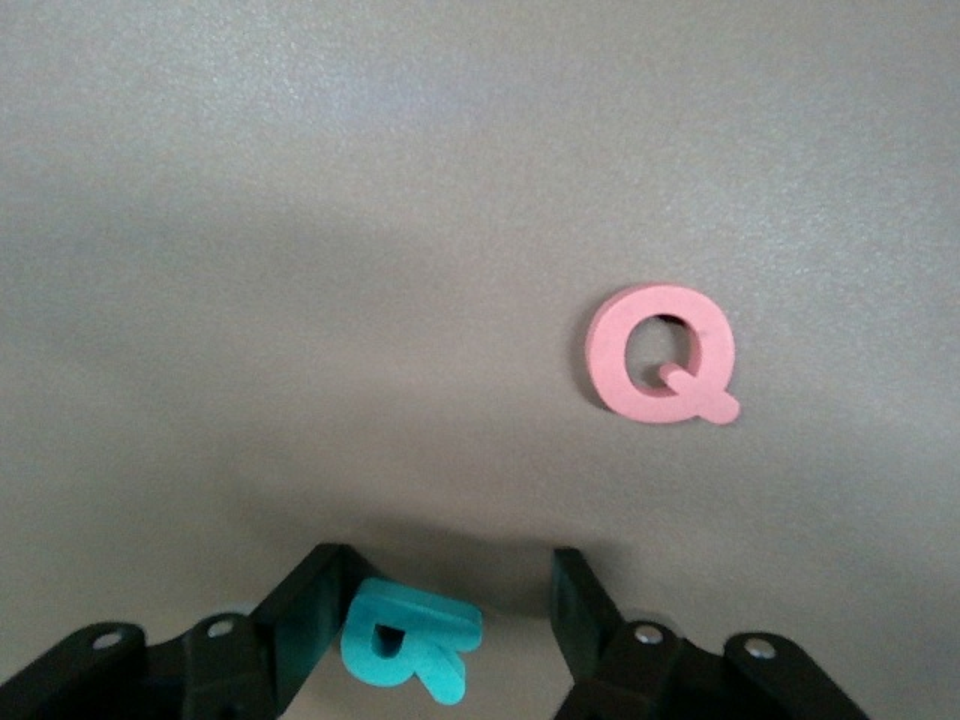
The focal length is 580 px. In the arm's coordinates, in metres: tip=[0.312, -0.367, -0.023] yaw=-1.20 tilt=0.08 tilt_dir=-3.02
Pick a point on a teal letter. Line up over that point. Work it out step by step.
Teal letter: pixel (407, 641)
Going straight down, the gripper lands at: (448, 586)
Error right in the image: about -0.008 m
Error up in the image: about -0.001 m
Image right, in the arm's axes = (cos(yaw), sin(yaw)) = (cos(-1.20), sin(-1.20)) = (0.362, -0.932)
Image up, in the arm's axes = (-sin(yaw), cos(yaw)) = (0.932, 0.362)
Move = error right * image right + error up * image up = -0.008 * (0.362, -0.932) + (-0.001) * (0.932, 0.362) = (-0.004, 0.007) m
Target = tip + move = (0.312, -0.367) + (-0.004, 0.007) = (0.308, -0.360) m
Distance to move = sqrt((-0.004)^2 + 0.007^2) = 0.008 m
Already lined up (within 0.02 m)? 0.008 < 0.02, so yes
